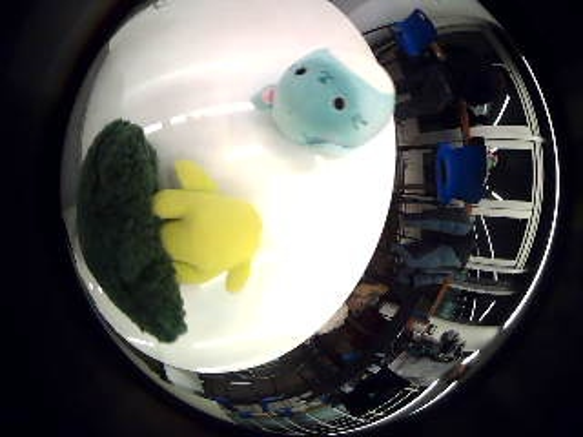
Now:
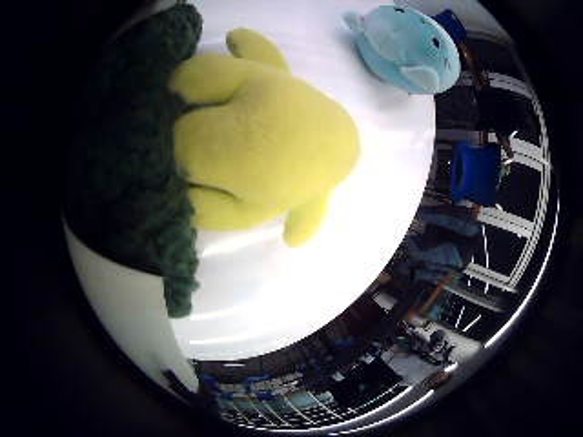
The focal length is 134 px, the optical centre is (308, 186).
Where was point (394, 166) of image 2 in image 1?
[333, 212]
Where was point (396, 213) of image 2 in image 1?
[348, 248]
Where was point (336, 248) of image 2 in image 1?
[283, 285]
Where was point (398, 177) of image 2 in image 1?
[341, 219]
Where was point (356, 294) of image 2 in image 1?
[325, 316]
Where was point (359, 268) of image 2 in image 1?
[317, 297]
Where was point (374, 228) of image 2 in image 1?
[321, 266]
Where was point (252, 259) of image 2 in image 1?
[220, 293]
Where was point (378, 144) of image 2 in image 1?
[308, 202]
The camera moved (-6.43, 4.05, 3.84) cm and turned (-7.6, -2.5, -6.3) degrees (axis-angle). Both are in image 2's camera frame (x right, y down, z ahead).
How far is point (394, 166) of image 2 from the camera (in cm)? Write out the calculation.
Match in image 1: (333, 212)
Lens distortion: too large to triangulate
Depth ≈ 14.6 cm
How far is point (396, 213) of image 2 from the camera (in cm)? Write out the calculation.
Match in image 1: (348, 248)
Lens distortion: too large to triangulate
Depth ≈ 17.3 cm
